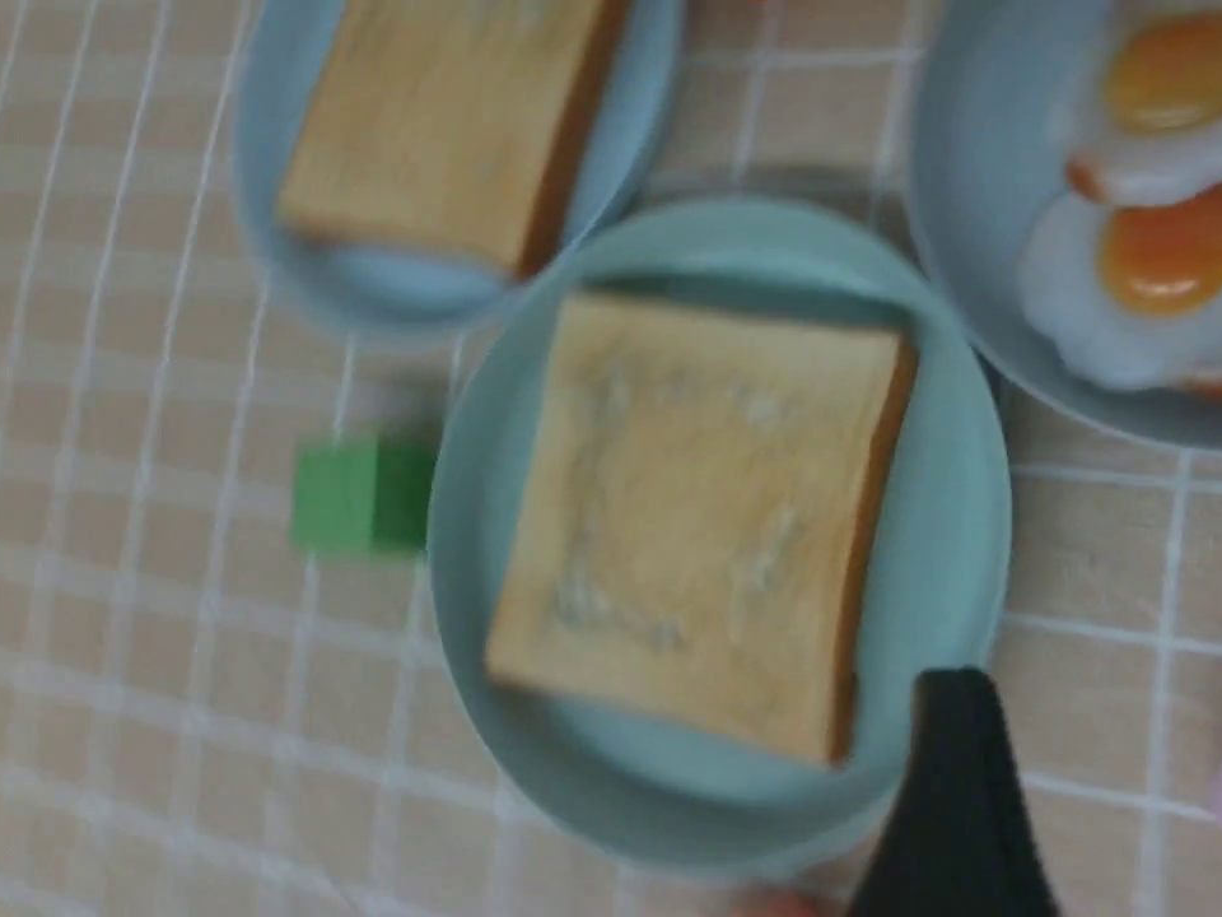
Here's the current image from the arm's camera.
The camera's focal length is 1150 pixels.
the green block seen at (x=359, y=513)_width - 4.5 cm
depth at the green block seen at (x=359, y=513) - 36.8 cm
